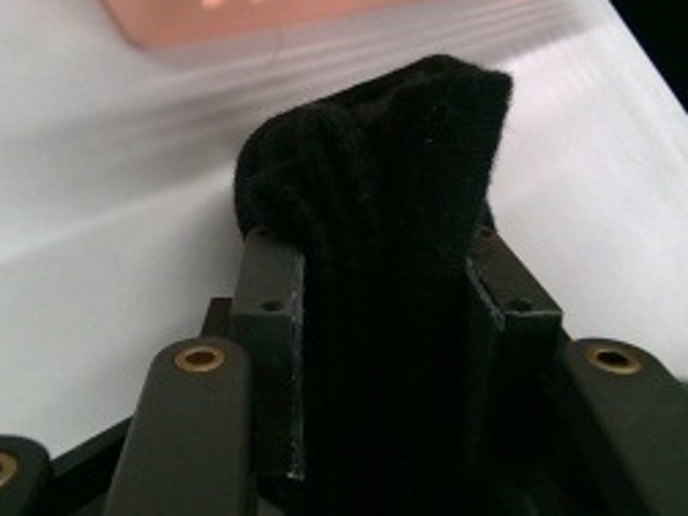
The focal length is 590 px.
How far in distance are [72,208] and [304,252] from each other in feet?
0.174

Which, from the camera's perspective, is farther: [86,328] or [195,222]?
[195,222]

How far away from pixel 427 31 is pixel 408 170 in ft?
0.516

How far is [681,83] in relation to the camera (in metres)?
0.430

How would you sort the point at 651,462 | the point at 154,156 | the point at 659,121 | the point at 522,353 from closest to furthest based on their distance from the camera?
the point at 651,462 < the point at 522,353 < the point at 154,156 < the point at 659,121

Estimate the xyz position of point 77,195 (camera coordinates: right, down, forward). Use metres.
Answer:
(-0.053, -0.012, 0.115)

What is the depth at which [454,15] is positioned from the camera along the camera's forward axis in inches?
9.37

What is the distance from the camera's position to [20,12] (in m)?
0.122

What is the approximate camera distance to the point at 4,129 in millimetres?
110

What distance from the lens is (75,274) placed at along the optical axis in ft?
0.357

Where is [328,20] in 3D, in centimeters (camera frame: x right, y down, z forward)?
(-0.5, -7.5, 18.6)

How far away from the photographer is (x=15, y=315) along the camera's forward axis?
0.327 ft

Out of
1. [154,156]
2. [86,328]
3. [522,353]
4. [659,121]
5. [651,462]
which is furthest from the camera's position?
[659,121]

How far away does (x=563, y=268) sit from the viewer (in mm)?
217

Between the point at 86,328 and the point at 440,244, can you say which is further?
the point at 86,328

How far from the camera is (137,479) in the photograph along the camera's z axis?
0.052m

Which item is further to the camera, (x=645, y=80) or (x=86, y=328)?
(x=645, y=80)

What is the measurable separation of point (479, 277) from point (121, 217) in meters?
0.074

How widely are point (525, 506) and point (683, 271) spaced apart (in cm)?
23.5

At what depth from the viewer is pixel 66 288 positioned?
4.21 inches

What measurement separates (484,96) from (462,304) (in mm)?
29

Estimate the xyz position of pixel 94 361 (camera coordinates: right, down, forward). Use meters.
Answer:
(-0.046, 0.019, 0.105)

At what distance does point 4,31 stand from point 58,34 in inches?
0.44
